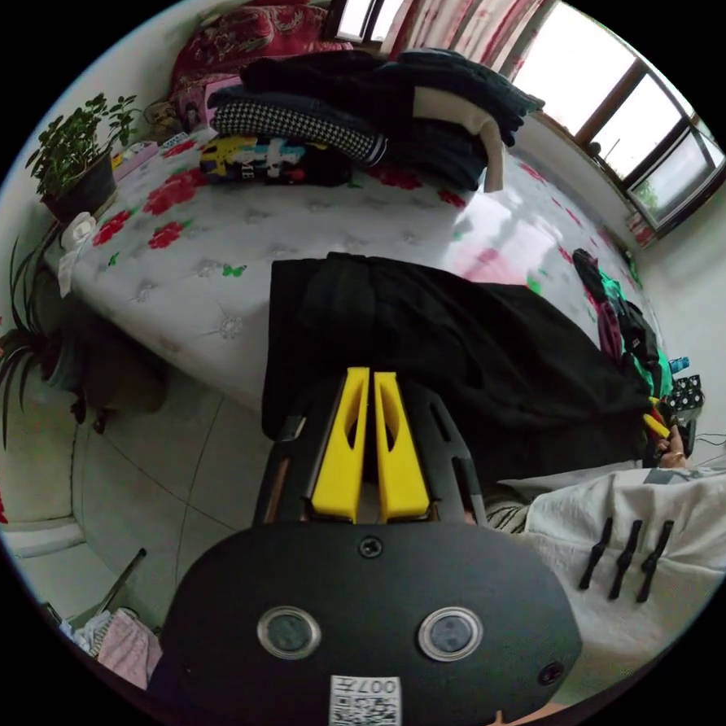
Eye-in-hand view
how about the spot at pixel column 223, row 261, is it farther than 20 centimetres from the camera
yes
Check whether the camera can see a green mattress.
no
